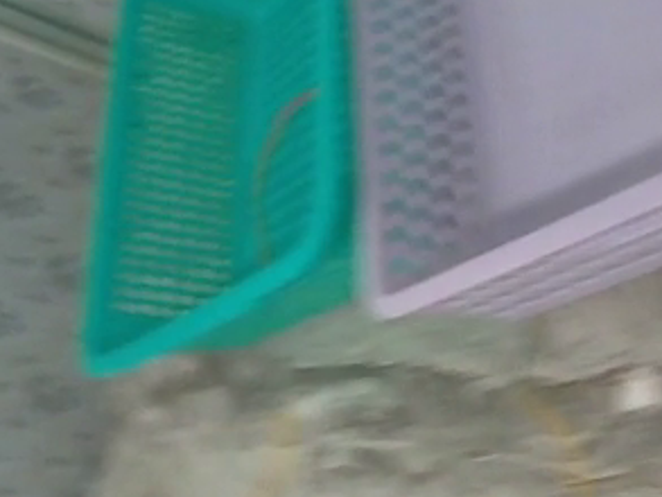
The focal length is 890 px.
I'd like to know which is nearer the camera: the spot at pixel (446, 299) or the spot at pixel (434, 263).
spot at pixel (446, 299)
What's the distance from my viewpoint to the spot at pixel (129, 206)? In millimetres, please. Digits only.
601
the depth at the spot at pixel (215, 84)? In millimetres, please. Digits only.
672
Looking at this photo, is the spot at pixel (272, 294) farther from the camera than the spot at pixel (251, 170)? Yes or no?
No
